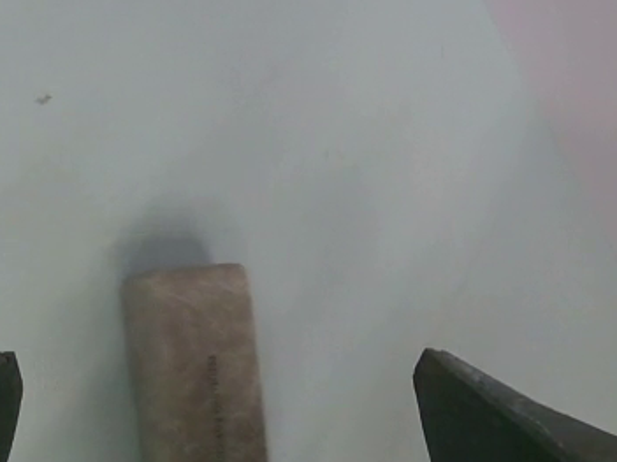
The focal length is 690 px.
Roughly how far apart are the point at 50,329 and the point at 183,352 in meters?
0.07

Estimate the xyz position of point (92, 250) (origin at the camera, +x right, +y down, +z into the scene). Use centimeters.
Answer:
(-11.5, 1.0, 35.4)

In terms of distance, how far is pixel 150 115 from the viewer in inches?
15.11

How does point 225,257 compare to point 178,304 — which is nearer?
point 178,304

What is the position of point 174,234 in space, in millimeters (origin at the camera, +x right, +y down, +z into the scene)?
(-77, 2, 389)

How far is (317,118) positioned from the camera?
18.59 inches

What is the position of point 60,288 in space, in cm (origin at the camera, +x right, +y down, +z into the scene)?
(-12.8, 3.0, 34.0)

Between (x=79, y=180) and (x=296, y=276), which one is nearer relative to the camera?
(x=79, y=180)

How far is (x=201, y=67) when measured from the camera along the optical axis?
41.0 centimetres

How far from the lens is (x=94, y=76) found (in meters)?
0.36

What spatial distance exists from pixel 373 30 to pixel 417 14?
5.5 centimetres

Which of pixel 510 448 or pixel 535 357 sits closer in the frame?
pixel 510 448

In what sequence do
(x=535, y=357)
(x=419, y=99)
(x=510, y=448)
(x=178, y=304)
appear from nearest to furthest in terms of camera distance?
(x=510, y=448) < (x=178, y=304) < (x=419, y=99) < (x=535, y=357)

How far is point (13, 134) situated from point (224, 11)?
0.16m

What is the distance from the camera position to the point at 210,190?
40.8 centimetres

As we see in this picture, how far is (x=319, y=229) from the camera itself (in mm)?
466

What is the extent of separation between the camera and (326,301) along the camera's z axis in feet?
1.53

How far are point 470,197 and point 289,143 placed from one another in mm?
195

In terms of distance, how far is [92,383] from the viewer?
348 mm

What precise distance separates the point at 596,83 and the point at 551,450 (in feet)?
1.94

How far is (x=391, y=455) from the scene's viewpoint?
0.50 m

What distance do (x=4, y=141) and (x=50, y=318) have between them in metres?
0.09

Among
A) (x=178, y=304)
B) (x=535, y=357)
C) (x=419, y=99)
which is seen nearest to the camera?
(x=178, y=304)
